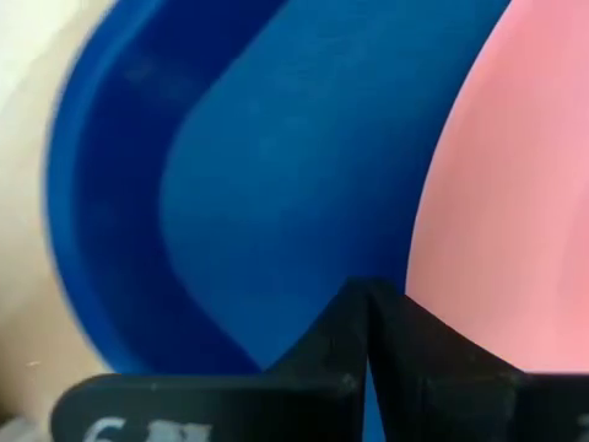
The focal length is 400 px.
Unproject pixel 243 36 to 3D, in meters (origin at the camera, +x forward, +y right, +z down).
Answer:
(0.110, -0.014, -0.050)

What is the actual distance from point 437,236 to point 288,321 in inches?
2.04

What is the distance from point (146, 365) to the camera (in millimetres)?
116

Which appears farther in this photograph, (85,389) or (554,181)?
(554,181)

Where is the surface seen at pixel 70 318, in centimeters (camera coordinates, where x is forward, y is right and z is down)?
(14.2, -7.8, 3.4)

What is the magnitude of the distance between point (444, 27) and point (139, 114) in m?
0.09

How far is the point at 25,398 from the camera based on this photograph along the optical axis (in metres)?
0.15

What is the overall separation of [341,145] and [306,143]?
10mm

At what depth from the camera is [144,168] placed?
0.12 m

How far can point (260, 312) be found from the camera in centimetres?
12.4

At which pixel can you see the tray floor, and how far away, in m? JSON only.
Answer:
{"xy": [281, 184], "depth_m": 0.117}

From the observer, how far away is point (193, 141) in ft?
0.39

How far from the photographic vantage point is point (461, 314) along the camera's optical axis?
0.10 meters

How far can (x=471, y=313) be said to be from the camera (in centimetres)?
10.5

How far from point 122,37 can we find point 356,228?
7.9cm

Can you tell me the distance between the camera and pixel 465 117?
9.9cm

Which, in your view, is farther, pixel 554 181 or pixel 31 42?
pixel 31 42
